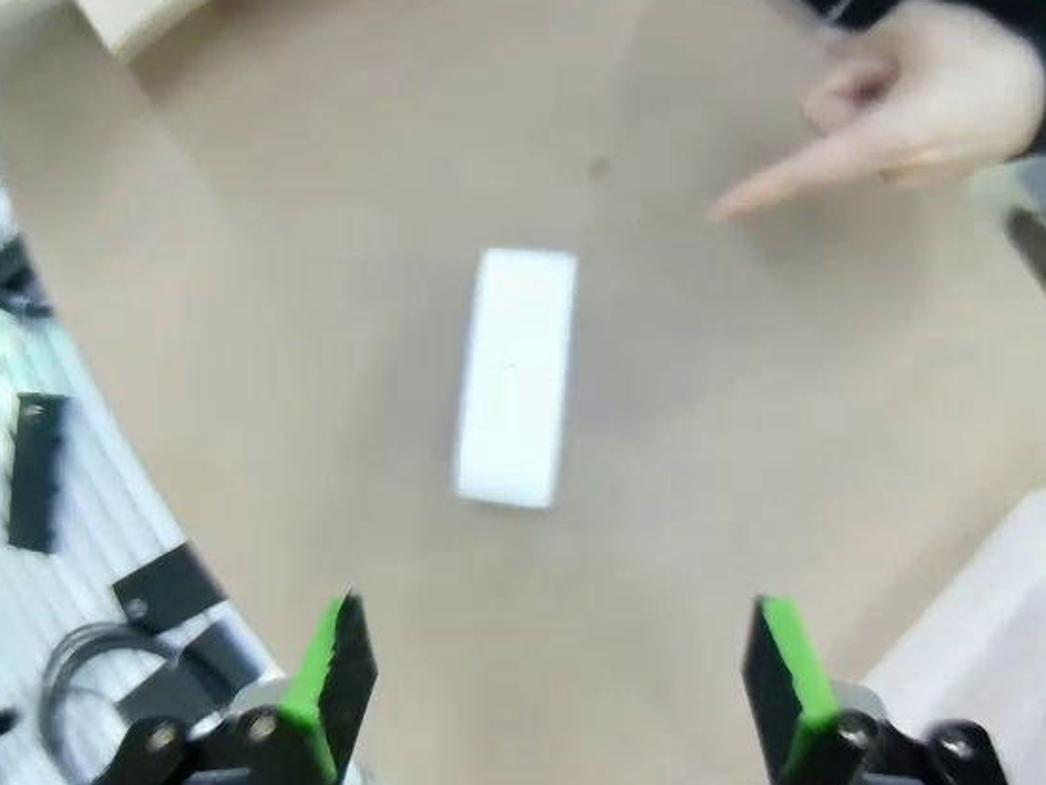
What's the actual width across the clock? Report lengths in millimeters.

52 mm

Need the clock's length. Report lengths in millimeters.

131 mm

How far does the clock lie from the point of view of this shot? Report lengths in millimeters.

340 mm

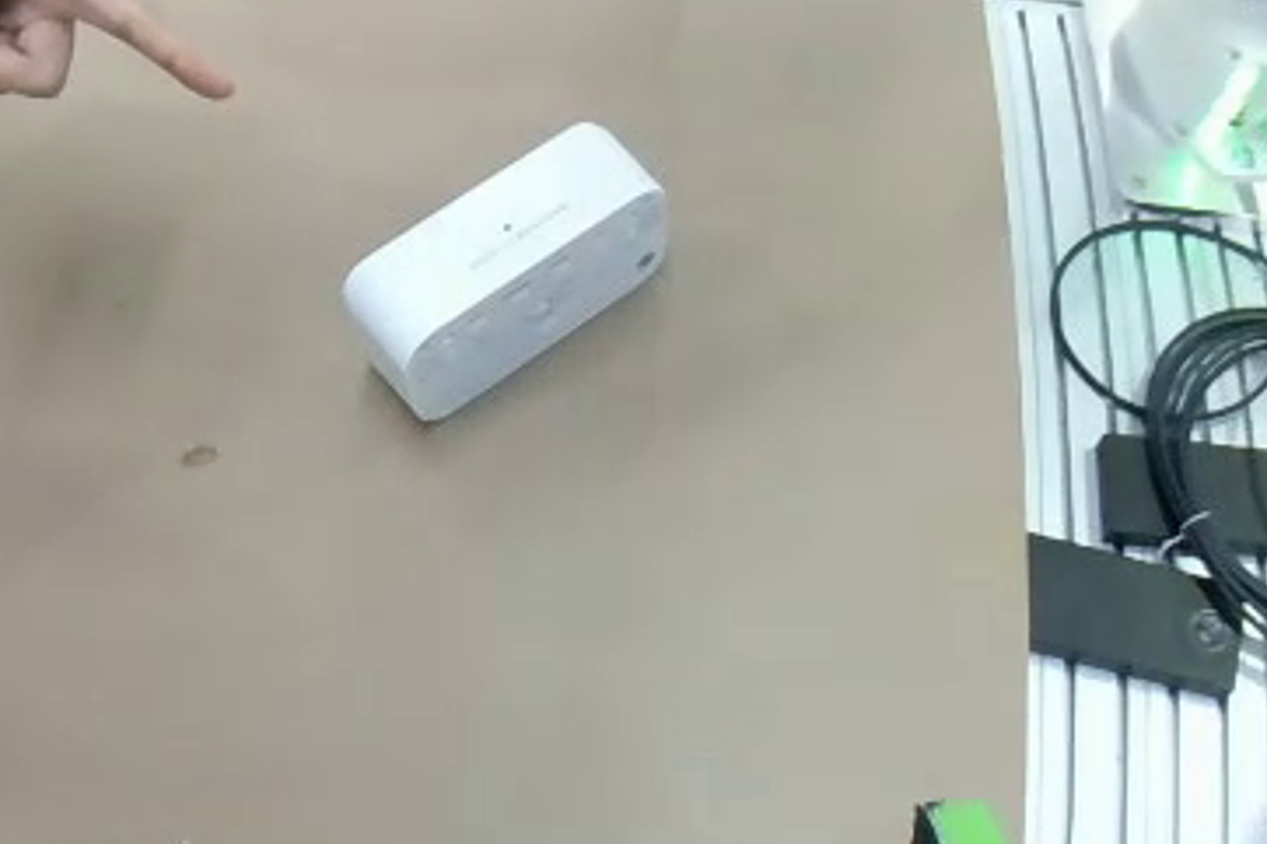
How far does the clock lie from the point of view of this shot? Report lengths in millimeters.

491 mm

